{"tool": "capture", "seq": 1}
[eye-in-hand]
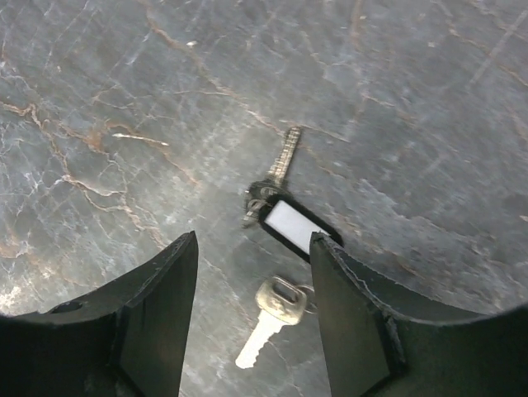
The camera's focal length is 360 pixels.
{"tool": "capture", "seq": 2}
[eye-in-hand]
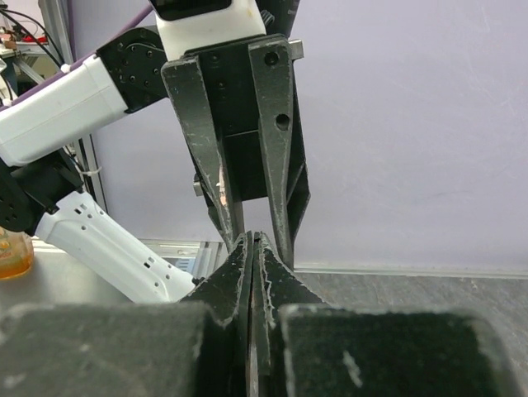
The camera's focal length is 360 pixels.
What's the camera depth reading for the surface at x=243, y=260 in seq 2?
11.0 centimeters
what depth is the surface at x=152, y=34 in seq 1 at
19.7 centimeters
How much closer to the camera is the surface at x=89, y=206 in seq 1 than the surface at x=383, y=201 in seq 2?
53.0 centimeters
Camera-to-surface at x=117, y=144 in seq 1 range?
19.9 centimeters
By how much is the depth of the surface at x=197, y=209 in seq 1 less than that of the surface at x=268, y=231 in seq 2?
55.5 centimeters
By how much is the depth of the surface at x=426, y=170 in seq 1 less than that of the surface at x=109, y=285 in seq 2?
48.5 centimeters
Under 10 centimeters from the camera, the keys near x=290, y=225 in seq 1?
no
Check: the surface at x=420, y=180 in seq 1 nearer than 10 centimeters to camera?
no
